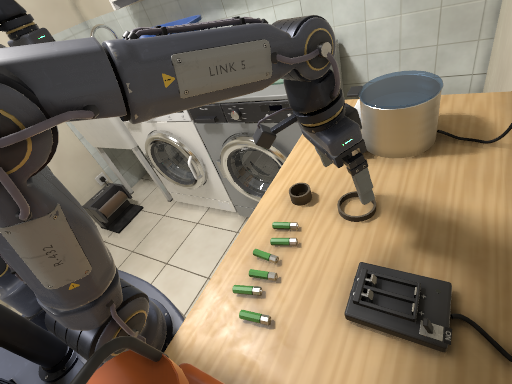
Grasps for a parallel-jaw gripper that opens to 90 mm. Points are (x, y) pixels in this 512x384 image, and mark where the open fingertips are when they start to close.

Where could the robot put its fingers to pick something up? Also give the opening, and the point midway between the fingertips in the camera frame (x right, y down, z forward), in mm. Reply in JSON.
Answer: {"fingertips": [[283, 237], [285, 218]], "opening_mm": 46, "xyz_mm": [55, 69, 562]}

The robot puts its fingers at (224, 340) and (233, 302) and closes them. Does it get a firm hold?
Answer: No

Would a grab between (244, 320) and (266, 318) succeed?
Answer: No

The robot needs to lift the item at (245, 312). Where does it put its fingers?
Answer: [[252, 331], [258, 308]]

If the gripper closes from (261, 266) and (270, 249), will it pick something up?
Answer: Yes

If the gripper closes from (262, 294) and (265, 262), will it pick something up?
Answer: No

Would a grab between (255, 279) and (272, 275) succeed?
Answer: No

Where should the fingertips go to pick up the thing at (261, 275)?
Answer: [[260, 285], [267, 269]]

